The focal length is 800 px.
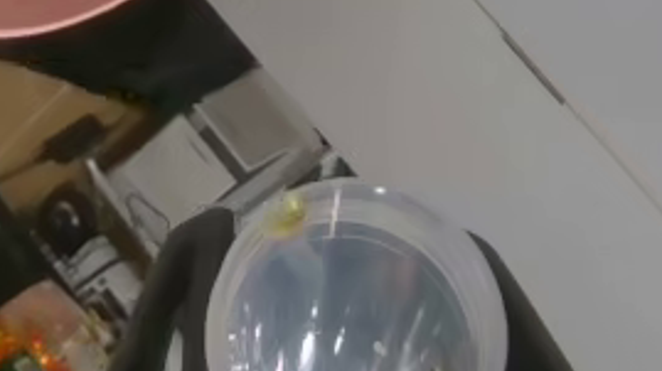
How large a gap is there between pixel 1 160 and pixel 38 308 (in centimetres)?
114.7

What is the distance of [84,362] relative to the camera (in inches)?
34.30

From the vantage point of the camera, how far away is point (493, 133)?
1.530ft

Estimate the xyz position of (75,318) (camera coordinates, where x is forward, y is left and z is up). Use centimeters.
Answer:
(87.6, 29.1, -15.1)

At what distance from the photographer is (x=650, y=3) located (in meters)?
0.32

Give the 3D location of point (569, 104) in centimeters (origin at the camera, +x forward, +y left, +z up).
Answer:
(39.9, -11.3, 3.7)

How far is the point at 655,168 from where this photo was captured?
1.239 feet

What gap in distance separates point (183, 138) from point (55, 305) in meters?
1.21

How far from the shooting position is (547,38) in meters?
0.38

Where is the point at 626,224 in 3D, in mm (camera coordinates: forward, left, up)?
(417, -148, -21)

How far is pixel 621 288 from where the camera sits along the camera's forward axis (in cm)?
45.1

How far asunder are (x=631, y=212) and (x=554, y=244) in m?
0.07

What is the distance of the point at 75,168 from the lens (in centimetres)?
205.9

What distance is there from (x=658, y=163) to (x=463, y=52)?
11.9 centimetres

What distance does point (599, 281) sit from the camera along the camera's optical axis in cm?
46.4

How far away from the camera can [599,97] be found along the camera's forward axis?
0.38 metres
